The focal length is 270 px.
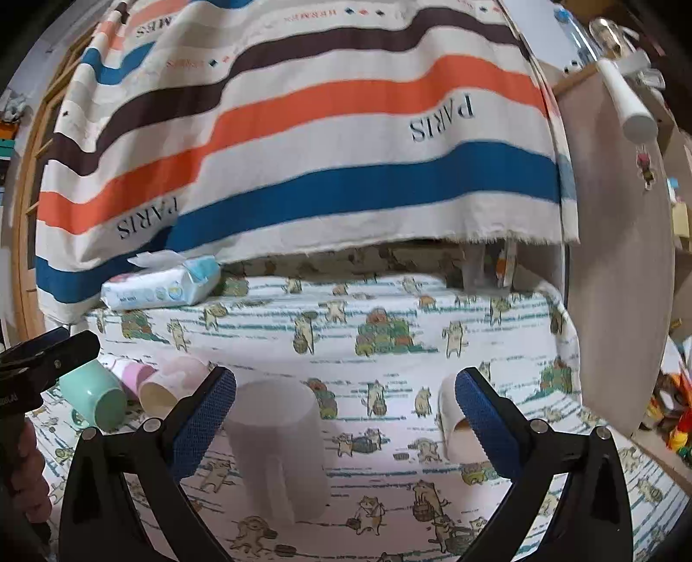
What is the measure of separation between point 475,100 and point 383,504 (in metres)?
0.44

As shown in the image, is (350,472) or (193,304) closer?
(350,472)

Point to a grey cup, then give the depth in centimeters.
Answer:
(277,445), 14.8 centimeters

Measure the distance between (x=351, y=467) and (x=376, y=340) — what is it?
160 mm

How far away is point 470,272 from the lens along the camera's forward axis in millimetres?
337

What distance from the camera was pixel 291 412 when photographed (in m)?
0.16

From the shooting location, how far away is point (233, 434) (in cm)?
15.2

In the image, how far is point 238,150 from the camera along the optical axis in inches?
13.13

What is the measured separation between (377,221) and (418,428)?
0.28 m

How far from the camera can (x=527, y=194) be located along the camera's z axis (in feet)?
0.80

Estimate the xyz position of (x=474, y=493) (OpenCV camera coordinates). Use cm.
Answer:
(12.0, 18.8, 17.2)

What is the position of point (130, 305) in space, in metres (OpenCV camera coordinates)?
(-0.339, 0.021, 0.317)

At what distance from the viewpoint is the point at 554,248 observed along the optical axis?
34.0 cm

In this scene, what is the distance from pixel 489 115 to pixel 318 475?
15.95 inches

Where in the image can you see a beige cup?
[454, 427]

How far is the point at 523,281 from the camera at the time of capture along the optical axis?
1.186 feet

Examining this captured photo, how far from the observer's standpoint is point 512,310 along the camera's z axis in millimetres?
328

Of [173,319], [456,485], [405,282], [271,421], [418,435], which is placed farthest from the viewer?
[405,282]

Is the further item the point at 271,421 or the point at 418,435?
the point at 418,435
